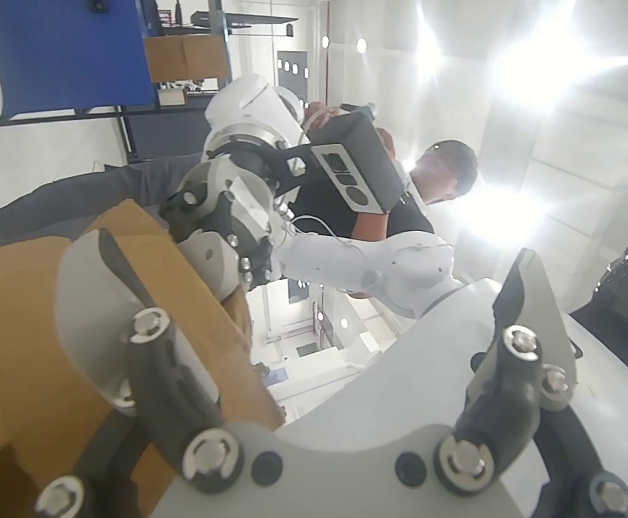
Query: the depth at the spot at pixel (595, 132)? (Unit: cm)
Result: 369.7 cm.
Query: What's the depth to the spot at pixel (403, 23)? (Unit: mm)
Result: That's 5339 mm.
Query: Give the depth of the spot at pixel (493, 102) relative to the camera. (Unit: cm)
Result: It's about 449.3 cm away.
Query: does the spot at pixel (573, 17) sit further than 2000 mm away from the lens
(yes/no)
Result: yes
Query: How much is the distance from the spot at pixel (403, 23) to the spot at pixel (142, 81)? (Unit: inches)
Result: 249.2 in
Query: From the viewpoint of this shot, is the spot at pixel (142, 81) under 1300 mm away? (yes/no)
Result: yes
